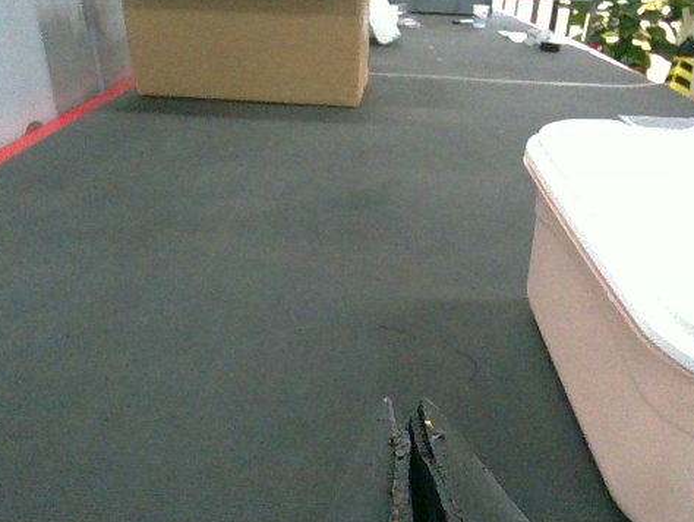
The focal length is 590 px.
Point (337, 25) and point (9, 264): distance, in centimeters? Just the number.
75.8

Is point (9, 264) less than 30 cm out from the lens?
no

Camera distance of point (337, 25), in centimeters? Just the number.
112.6

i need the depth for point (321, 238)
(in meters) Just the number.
0.668

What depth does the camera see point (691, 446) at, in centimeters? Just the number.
27.0

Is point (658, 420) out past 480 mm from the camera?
no

